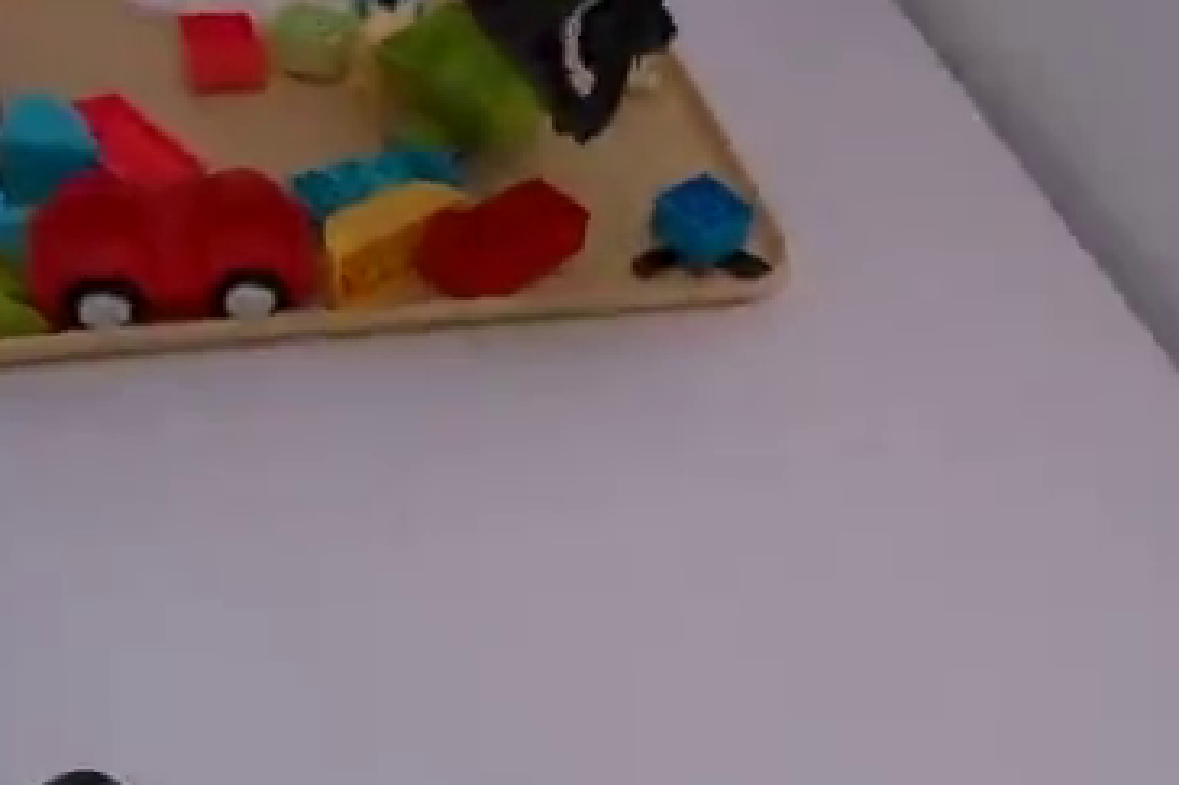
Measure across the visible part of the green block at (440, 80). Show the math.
True span ≈ 6.7 cm
Edge pixels: (402, 34), (499, 151)
Apparent span = √((499 − 402)² + (151 − 34)²) = 152 px
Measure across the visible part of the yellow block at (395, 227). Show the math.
True span ≈ 4.0 cm
Edge pixels: (391, 189), (404, 291)
Apparent span = √((404 − 391)² + (291 − 189)²) = 103 px
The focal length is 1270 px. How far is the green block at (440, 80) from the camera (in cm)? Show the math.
Distance from the camera = focal length × true span ÷ apparent span = 1270 × 6.7 ÷ 152 = 56.0 cm
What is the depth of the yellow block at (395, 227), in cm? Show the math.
Distance from the camera = focal length × true span ÷ apparent span = 1270 × 4.0 ÷ 103 = 49.3 cm
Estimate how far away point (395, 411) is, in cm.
45.3
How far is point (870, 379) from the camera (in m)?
0.522
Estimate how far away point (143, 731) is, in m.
0.349
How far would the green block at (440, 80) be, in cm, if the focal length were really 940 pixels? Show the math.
Distance from the camera = focal length × true span ÷ apparent span = 940 × 6.7 ÷ 152 = 41.4 cm
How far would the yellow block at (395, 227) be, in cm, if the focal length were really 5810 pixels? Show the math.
Distance from the camera = focal length × true span ÷ apparent span = 5810 × 4.0 ÷ 103 = 225.6 cm
